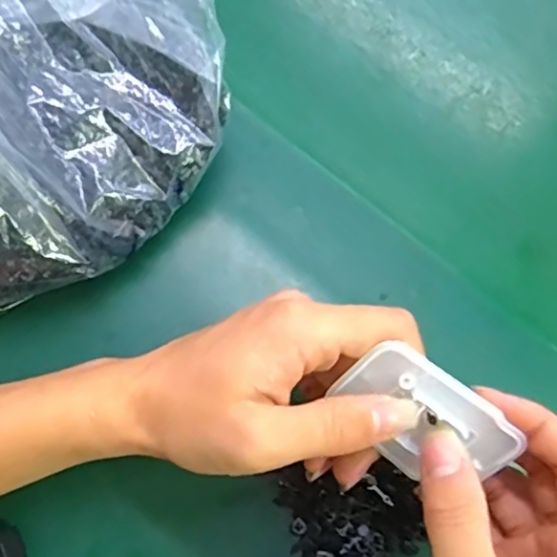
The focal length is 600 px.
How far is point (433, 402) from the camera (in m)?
0.229
